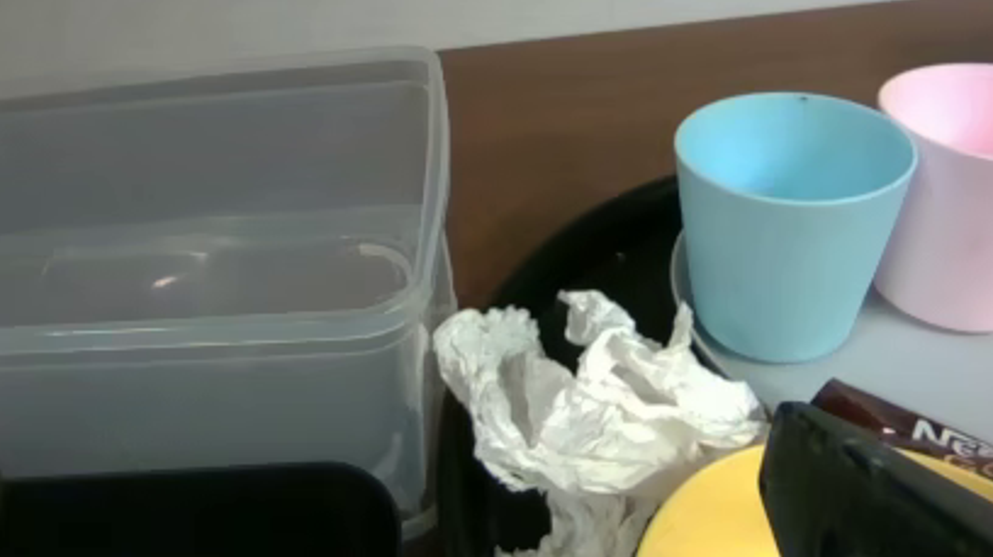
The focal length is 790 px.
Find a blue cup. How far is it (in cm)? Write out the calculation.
Position in the image: (792, 159)
Endpoints: (795, 93), (795, 361)
Apparent size = 361 - 93 = 268 px
Physical size ~ 10.1 cm
Depth = focal length * physical size / apparent size = 790 * 10.1 / 268 = 29.8 cm
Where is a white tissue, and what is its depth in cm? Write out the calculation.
Position in the image: (597, 436)
Endpoints: (485, 466), (749, 386)
Apparent size = sqrt((749 - 485)**2 + (466 - 386)**2) = 276 px
Physical size ~ 8.9 cm
Depth = focal length * physical size / apparent size = 790 * 8.9 / 276 = 25.5 cm
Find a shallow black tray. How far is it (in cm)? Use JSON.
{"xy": [278, 533], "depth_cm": 25.3}
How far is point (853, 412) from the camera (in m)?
0.242
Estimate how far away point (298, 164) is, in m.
0.440
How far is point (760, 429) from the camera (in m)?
0.244
